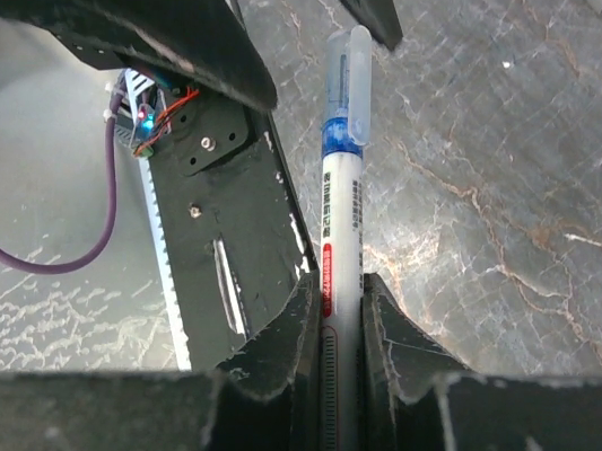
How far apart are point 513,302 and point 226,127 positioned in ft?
0.790

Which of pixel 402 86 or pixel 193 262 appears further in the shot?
pixel 193 262

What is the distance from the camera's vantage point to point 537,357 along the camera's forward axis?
246 millimetres

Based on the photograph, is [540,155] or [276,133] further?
[276,133]

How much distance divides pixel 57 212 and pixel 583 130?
449mm

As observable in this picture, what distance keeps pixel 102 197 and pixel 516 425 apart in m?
0.464

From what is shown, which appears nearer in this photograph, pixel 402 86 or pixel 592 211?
pixel 592 211

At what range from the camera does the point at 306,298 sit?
0.386 feet

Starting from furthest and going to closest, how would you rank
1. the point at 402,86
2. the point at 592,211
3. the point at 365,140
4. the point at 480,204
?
the point at 402,86 > the point at 480,204 > the point at 592,211 > the point at 365,140

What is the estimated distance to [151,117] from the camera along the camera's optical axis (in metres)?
0.426

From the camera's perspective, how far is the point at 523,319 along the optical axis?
0.253 meters

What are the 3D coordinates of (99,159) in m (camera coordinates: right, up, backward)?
(-0.182, 0.060, -0.465)

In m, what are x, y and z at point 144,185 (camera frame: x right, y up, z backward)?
(-0.131, 0.034, -0.426)

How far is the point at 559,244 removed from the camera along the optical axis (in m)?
0.250

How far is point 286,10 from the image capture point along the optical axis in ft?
1.252

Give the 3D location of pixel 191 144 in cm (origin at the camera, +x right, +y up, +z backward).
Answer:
(-8.5, 6.4, -39.5)

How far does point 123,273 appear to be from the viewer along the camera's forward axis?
42.0 centimetres

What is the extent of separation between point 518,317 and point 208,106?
0.275 meters

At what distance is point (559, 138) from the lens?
0.259m

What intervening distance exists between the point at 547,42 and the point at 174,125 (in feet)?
0.926

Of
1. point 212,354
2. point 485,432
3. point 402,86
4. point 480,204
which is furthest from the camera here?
point 212,354

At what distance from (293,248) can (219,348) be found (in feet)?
0.295

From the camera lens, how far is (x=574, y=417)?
1.19 inches
